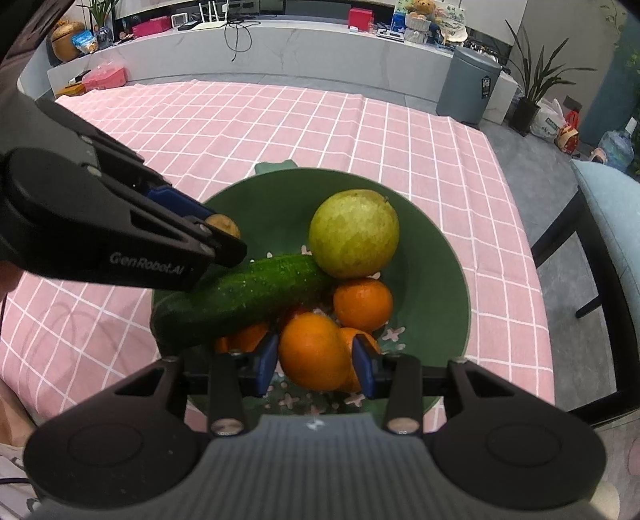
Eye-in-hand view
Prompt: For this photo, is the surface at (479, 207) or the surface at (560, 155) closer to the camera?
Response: The surface at (479, 207).

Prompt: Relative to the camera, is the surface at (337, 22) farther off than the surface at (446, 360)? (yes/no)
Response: Yes.

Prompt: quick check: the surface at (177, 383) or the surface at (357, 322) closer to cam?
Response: The surface at (177, 383).

